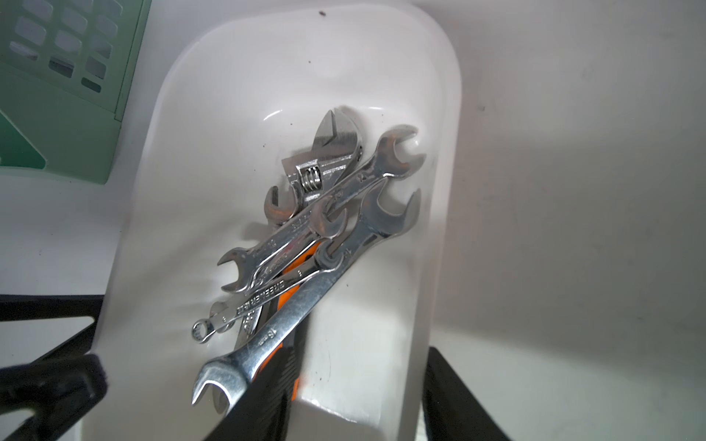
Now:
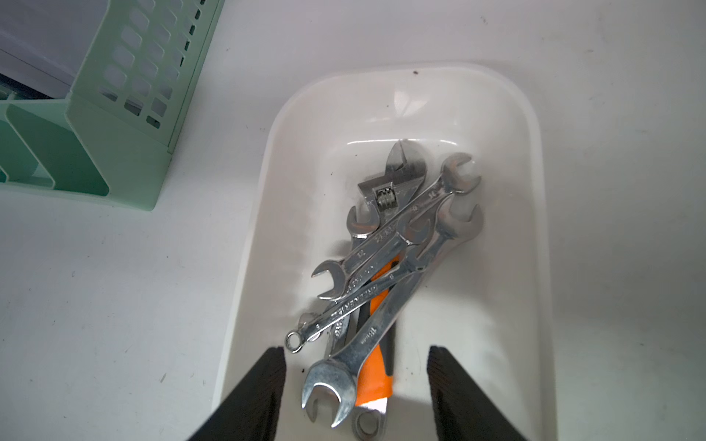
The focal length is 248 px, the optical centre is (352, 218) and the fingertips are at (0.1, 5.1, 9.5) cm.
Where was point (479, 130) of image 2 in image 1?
[420, 96]
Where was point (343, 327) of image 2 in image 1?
[253, 321]
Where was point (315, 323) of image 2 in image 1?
[222, 315]
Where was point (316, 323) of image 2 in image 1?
[223, 315]
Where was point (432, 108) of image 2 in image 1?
[362, 65]
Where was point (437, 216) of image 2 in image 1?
[361, 204]
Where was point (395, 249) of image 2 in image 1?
[310, 240]
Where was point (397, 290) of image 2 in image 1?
[303, 290]
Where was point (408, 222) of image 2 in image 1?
[325, 210]
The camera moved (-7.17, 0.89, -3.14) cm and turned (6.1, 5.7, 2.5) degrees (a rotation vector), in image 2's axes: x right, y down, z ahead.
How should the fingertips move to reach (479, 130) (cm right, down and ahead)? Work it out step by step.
Same point in image 1: (420, 96)
Lens distortion: small
Without the rotation = (420, 96) rotated by (-6.1, -5.7, -2.5) degrees = (387, 127)
Parallax in x = 387 - 479 = -92 px
Pixels from centre = 387 - 352 = 35 px
Depth = (focal length * move right - pixels from centre * move ahead) / parallax = (248 * (-7.17) - 35 * (-3.14)) / (-92) = (-1778.16 - (-109.9)) / (-92) = -1668.26 / (-92) = 18.1 cm
Right of the camera ~ 9.2 cm
Down from the camera ~ -6.1 cm
From the fingertips = (right, down, depth) - fingertips = (9.2, -6.1, 18.1) - (0.1, 5.1, 9.5) = (9.1, -11.2, 8.6) cm
Between the fingers? no
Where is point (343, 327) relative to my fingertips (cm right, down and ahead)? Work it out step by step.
Same point in image 1: (253, 321)
Lens distortion: small
Without the rotation = (253, 321) rotated by (-6.1, -5.7, -2.5) degrees = (222, 365)
Parallax in x = 222 - 343 = -121 px
Pixels from centre = 222 - 352 = -130 px
Depth = (focal length * move right - pixels from centre * move ahead) / parallax = (248 * (-7.17) - (-130) * (-3.14)) / (-121) = (-1778.16 - 408.2) / (-121) = -2186.36 / (-121) = 18.1 cm
Right of the camera ~ -0.6 cm
Down from the camera ~ 7.4 cm
From the fingertips = (right, down, depth) - fingertips = (-0.6, 7.4, 18.1) - (0.1, 5.1, 9.5) = (-0.7, 2.3, 8.6) cm
Between the fingers? no
